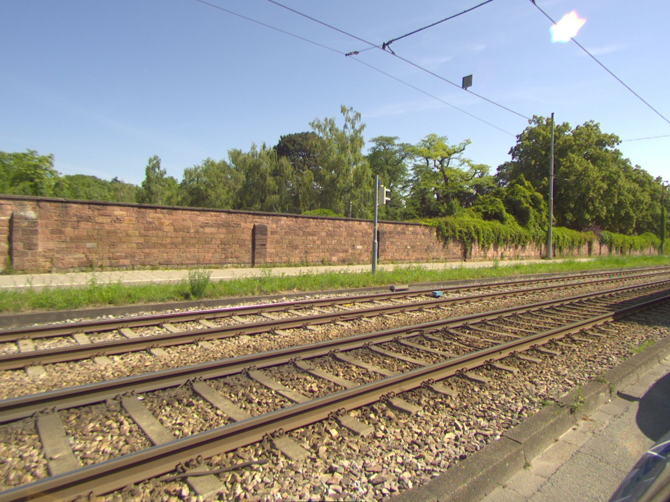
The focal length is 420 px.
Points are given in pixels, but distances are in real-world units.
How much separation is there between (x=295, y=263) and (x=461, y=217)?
42.2 ft

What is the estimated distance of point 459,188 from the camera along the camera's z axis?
51.5 m

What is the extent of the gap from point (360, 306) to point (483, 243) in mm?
19679

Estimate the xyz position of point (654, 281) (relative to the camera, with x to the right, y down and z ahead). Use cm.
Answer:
(1402, 129, 1858)

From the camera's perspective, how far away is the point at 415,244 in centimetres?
2227

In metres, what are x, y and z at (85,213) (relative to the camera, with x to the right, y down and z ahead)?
(-7.36, -1.07, 12.09)

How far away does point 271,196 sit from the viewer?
47051 millimetres

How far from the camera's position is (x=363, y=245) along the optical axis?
1969 cm

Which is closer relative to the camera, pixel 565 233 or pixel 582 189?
pixel 565 233

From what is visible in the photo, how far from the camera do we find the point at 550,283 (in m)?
16.2

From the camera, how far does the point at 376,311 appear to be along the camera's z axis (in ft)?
27.6

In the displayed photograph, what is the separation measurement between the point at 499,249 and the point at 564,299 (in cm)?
1879

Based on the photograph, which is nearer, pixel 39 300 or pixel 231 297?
pixel 39 300

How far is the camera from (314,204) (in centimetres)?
4530

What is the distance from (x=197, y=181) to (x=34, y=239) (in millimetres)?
52266

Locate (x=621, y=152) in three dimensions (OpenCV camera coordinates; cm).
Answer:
(3843, -1276, 5643)

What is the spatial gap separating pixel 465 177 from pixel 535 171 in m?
9.55

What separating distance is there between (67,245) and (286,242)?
7.59m

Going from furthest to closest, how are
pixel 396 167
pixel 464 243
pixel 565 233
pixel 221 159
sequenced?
pixel 396 167, pixel 221 159, pixel 565 233, pixel 464 243

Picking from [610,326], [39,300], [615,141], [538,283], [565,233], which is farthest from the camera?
[615,141]

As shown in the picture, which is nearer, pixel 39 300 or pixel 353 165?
pixel 39 300

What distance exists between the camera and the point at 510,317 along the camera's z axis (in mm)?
8629

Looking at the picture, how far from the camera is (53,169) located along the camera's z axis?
6355 centimetres
